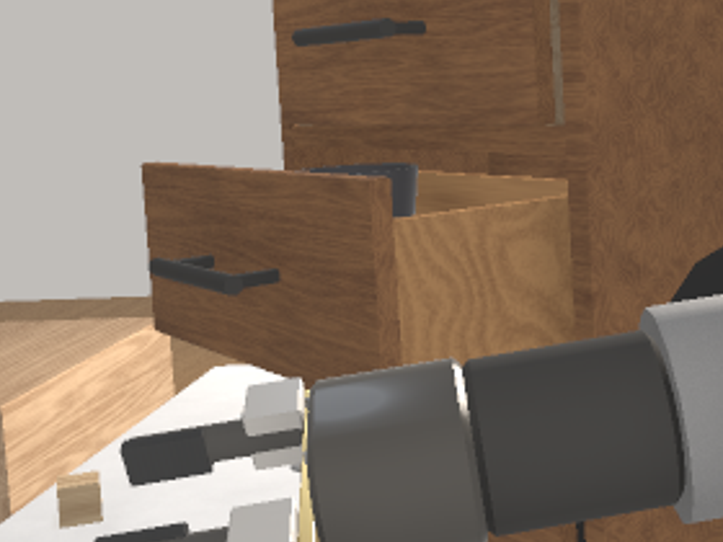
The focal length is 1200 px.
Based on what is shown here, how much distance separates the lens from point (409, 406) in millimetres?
446

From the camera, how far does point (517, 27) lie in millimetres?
620

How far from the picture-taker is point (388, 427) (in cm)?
43.8

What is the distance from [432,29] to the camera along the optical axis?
687 mm

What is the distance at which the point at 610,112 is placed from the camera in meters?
0.611

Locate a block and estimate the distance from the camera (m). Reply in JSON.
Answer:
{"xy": [78, 499], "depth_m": 0.909}

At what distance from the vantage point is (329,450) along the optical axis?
43.4 centimetres

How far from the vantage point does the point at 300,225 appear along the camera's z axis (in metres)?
0.633
